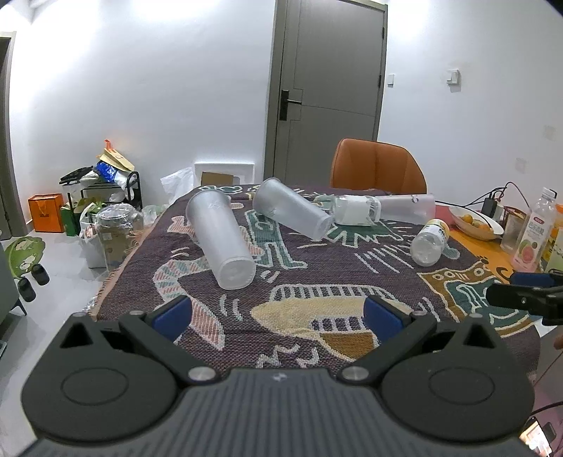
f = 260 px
Q: Measured from the camera, what are the coordinates of the cup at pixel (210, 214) along x right, y down, z forward? Please use inches.
A: (-4.2, -1.2, 15.6)
Q: Output the position of the plastic bottle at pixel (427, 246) relative to the camera: x, y, z in inches, axes x right, y down, z forward.
A: (10.2, 0.8, 16.1)
